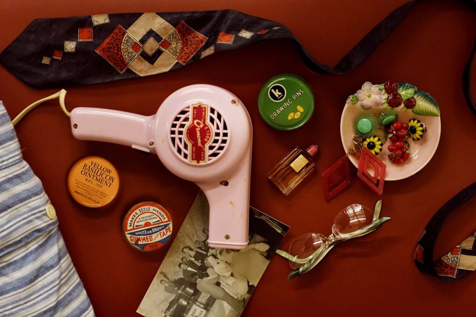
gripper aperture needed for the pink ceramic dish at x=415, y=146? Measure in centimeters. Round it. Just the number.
12

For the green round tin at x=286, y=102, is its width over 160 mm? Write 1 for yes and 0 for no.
0

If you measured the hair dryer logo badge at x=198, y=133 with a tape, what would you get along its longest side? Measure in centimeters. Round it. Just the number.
7

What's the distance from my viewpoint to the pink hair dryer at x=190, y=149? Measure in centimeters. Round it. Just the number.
64

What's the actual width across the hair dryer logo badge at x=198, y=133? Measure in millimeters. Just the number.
32

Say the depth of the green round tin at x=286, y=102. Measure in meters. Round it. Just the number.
0.69

